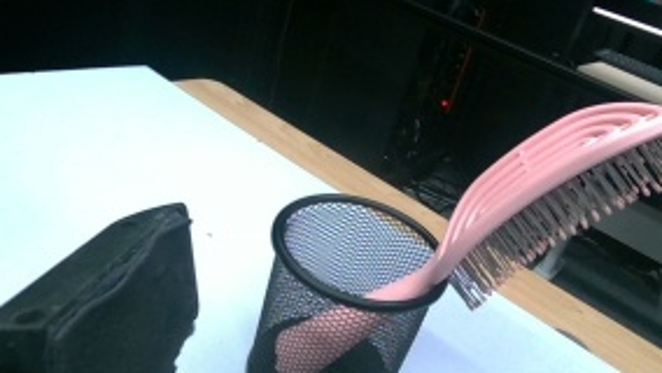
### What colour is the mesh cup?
The mesh cup is black.

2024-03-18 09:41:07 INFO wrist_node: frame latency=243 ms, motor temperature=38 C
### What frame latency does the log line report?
243 ms

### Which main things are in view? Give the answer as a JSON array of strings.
["hairbrush", "mesh cup", "table", "white sheet", "dark gripper part"]

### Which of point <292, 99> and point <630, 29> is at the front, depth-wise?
point <630, 29>

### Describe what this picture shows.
A brush rests handle-down in a mesh cup on a white-covered wooden table, with a dark gripper part at the lower left and a dim background behind.

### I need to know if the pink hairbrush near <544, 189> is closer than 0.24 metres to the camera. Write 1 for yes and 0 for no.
1

